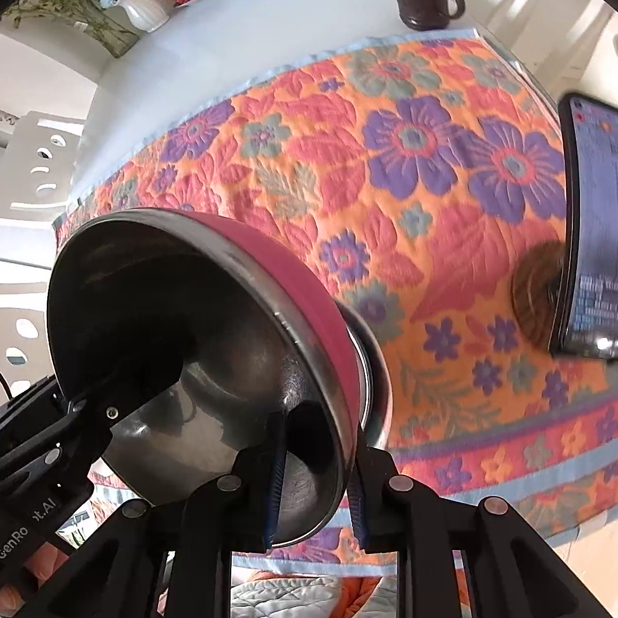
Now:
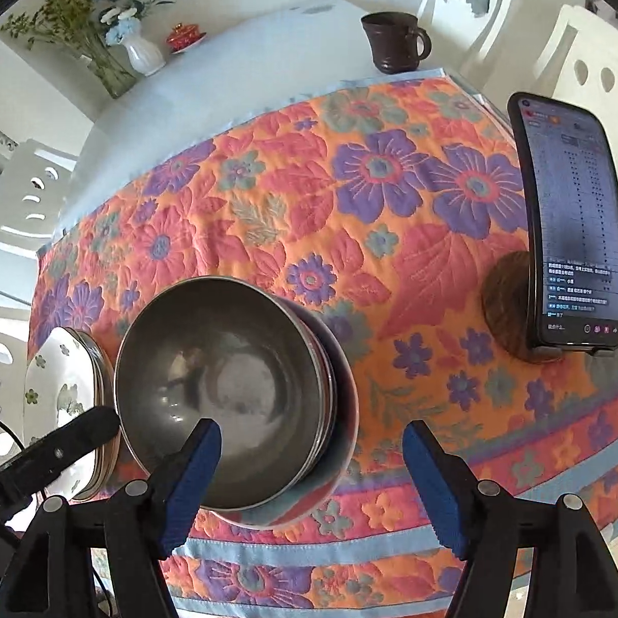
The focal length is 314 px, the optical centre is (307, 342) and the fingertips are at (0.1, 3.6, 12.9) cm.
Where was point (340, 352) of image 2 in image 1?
[372, 338]
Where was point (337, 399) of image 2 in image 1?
[373, 390]
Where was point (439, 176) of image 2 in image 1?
[475, 151]
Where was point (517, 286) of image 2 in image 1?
[546, 280]
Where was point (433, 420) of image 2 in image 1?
[458, 402]
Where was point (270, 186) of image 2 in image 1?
[297, 154]
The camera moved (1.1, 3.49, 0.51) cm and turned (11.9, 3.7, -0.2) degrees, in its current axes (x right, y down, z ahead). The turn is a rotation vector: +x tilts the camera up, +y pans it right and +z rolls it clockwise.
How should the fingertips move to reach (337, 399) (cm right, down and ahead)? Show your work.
Same point in image 1: (373, 390)
Lens distortion: small
Corrected for the turn = (373, 390) rotated by (-11.9, -3.7, 0.2) degrees = (355, 459)
Disparity in y = 459 - 399 = 60 px
Pixels from centre = 459 - 342 = 117 px
Depth = (focal length × move down - pixels from centre × move ahead) / disparity = (314 × 3.49 - 117 × 0.51) / 60 = (1095.86 - 59.67) / 60 = 1036.19 / 60 = 17.3 cm
Right of the camera = (x - centre x) × depth / focal length = (337 - 307) × 17.3 / 314 = 1.7 cm
Down from the camera = (y - centre y) × depth / focal length = (399 - 342) × 17.3 / 314 = 3.1 cm
From the fingertips = (right, down, depth) - fingertips = (1.7, 3.1, 17.3) - (0.1, 3.6, 12.9) = (1.6, -0.5, 4.4) cm
Would closing now pinch that exact spot? no
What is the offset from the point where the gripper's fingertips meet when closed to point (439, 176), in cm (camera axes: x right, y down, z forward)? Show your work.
Same point in image 1: (475, 151)
Lens distortion: too large to triangulate
Depth by eye ≈ 24.3 cm
Right of the camera ≈ 12.3 cm
Down from the camera ≈ -15.5 cm
From the fingertips = (right, down, depth) - fingertips = (12.3, -15.5, 24.3) - (0.1, 3.6, 12.9) = (12.2, -19.1, 11.4) cm
Would closing now pinch that exact spot? no
